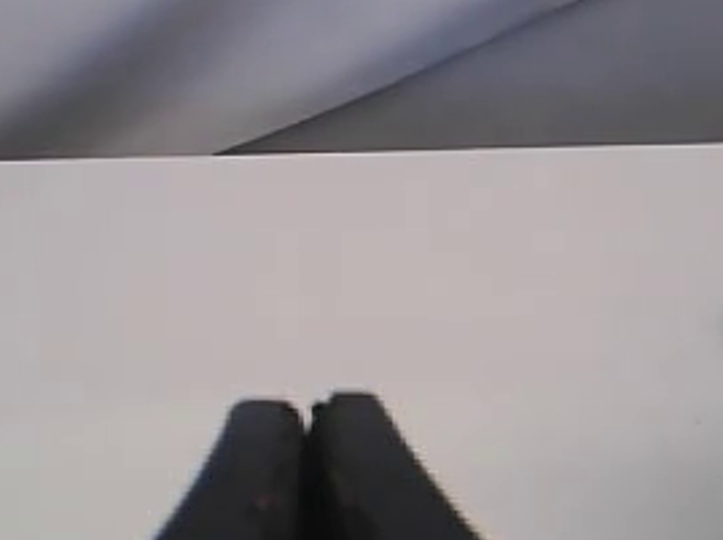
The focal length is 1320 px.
Estimate the real-world distance between the spot at [267, 251] and the spot at [474, 288]. 9.8 centimetres
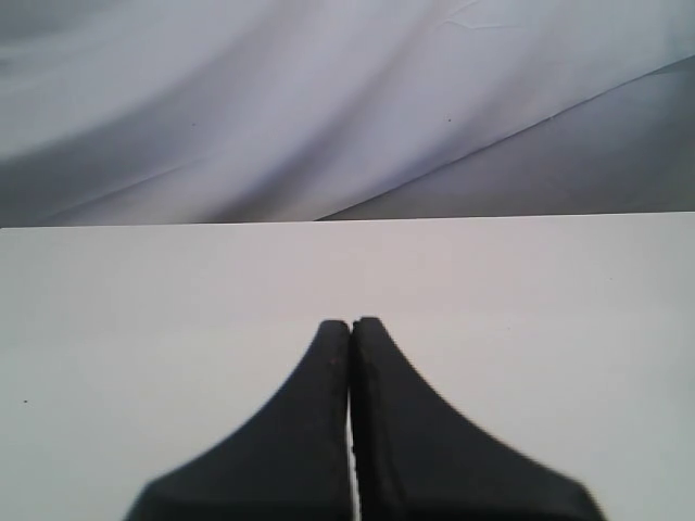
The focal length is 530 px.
Estimate the real-world distance between the spot at [373, 402] and the spot at [365, 469]. 1.6 centimetres
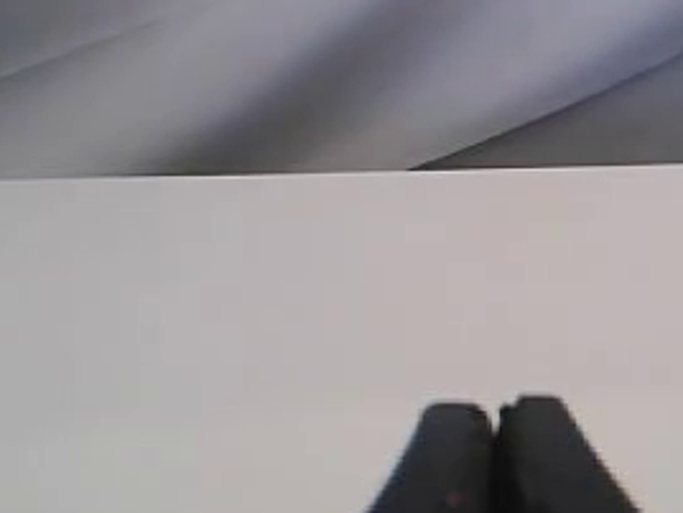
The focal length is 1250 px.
Estimate the real-world distance between the spot at [589, 348] and the spot at [597, 463]. 43.6 centimetres
